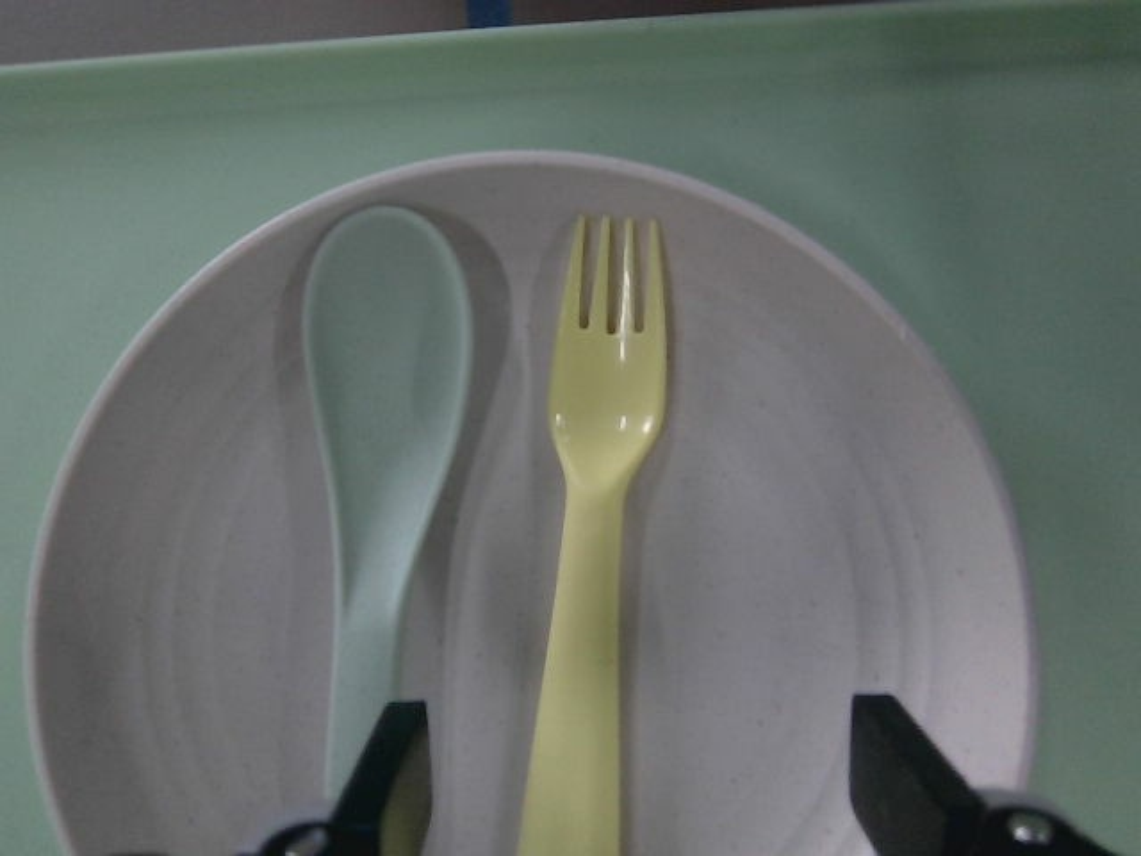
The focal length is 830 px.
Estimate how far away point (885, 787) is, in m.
0.13
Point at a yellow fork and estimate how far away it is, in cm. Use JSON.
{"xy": [608, 373], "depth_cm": 17.8}
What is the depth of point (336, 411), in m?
0.18
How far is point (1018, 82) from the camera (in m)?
0.19
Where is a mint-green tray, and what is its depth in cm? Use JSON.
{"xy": [952, 147], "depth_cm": 18.7}
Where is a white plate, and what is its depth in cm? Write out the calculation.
Location: (822, 543)
Edges: (532, 154), (532, 716)
Size in pixels = 716 - 154 = 562 px
True size: about 12.0 cm
Distance = focal length * true size / size in pixels = 830 * 12.0 / 562 = 17.7 cm
